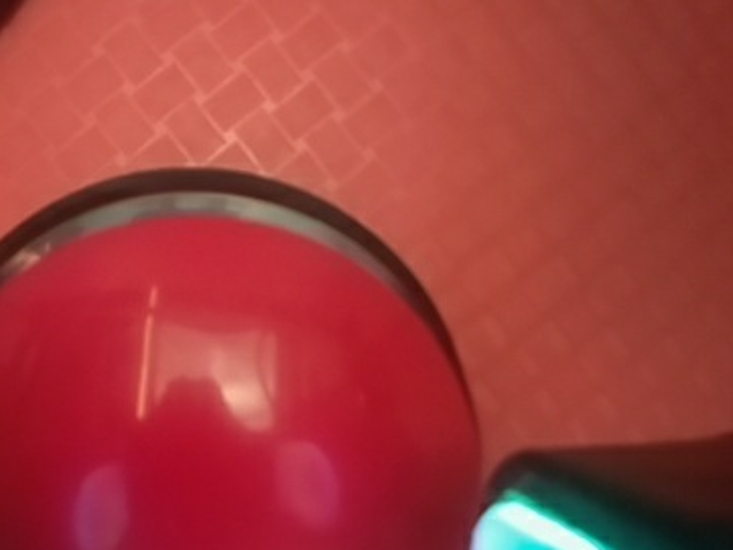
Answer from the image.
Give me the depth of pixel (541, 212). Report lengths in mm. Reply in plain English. 124 mm from the camera.
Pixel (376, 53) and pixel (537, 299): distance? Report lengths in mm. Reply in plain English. About 50 mm apart.
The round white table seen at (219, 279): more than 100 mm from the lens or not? I can't see the round white table here.
